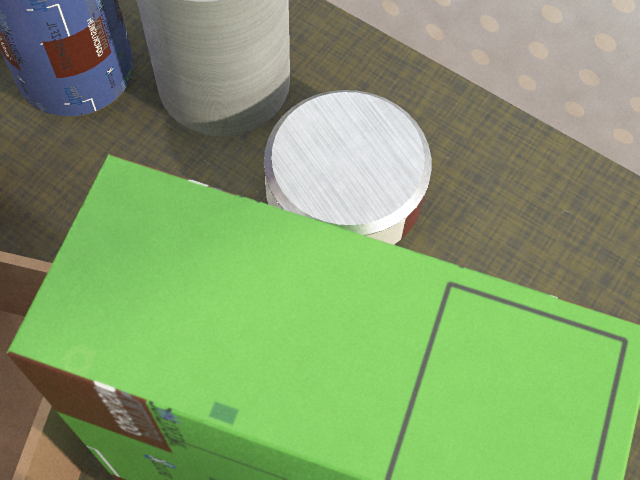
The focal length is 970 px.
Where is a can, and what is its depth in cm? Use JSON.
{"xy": [349, 164], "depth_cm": 48.6}
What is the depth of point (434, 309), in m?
0.261
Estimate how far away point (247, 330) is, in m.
0.258
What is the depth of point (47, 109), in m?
0.527
